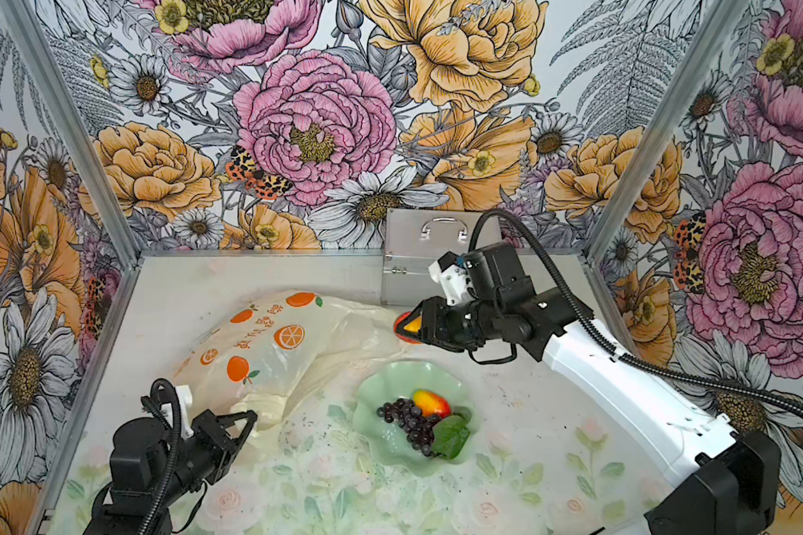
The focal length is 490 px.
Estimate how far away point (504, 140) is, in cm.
104.7
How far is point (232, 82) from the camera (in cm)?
95.1
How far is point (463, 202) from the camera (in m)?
1.178
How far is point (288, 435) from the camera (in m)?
0.931
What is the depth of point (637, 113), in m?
1.005
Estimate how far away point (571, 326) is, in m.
0.543
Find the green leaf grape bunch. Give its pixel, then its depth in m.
(442, 436), 0.848 m
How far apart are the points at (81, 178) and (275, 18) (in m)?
0.545
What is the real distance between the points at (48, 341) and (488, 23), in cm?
101.5
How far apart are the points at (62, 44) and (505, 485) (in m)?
1.136
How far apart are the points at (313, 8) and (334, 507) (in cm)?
87.7
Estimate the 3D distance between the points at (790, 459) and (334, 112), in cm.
97.4
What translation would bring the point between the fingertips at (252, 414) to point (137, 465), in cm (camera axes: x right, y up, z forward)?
-8.9, -0.5, -21.2
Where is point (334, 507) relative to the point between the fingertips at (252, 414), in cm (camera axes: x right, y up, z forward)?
12.4, -18.3, 9.1
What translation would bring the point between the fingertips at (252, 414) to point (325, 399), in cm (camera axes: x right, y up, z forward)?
10.3, -2.4, 22.2
